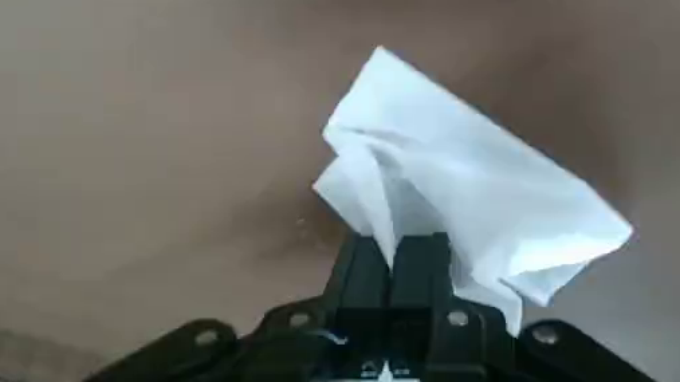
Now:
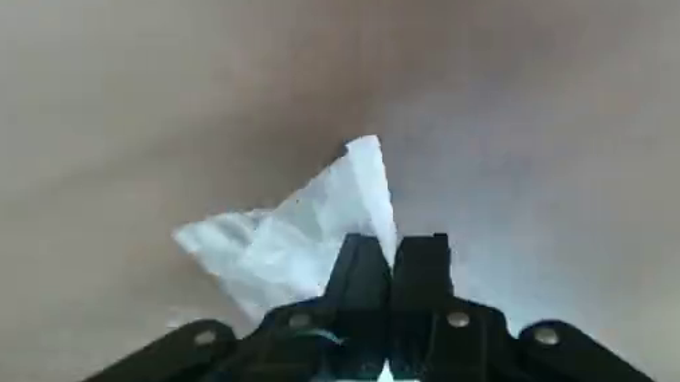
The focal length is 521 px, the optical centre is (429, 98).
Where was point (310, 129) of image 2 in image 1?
[427, 52]
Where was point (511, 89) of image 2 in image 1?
[638, 5]
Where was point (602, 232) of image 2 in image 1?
out of view
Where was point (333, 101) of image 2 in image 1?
[452, 19]
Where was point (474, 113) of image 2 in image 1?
[597, 34]
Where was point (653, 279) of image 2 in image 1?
out of view
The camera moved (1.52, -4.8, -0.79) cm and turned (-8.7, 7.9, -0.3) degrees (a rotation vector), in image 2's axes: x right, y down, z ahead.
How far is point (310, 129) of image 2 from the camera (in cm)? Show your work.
Same point in image 1: (427, 52)
Lens distortion: small
Without the rotation = (427, 52) rotated by (8.7, -7.9, 0.3) degrees = (354, -31)
Parallax in y = -31 − 129 = -160 px
Pixels from centre = -31 − 98 = -129 px
Depth = (focal length × move down − pixels from centre × move ahead) ÷ parallax = (521 × (-4.8) − (-129) × (-0.79)) ÷ (-160) = (-2500.8 − 101.91) ÷ (-160) = -2602.71 ÷ (-160) = 16.3 cm
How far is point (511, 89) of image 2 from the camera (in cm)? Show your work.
Same point in image 1: (638, 5)
Lens distortion: small
Without the rotation = (638, 5) rotated by (8.7, -7.9, 0.3) degrees = (565, -73)
Parallax in y = -73 − 89 = -162 px
Pixels from centre = -73 − 98 = -171 px
Depth = (focal length × move down − pixels from centre × move ahead) ÷ parallax = (521 × (-4.8) − (-171) × (-0.79)) ÷ (-162) = (-2500.8 − 135.09) ÷ (-162) = -2635.89 ÷ (-162) = 16.3 cm
